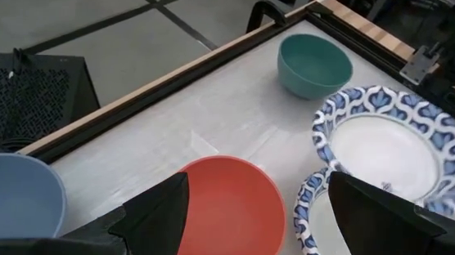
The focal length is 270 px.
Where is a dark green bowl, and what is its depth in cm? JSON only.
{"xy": [315, 66], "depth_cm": 60.0}
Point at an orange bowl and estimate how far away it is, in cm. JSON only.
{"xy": [235, 226], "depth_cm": 36.9}
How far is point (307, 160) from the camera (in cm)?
47.9
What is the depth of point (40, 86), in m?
0.77
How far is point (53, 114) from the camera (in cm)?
72.9
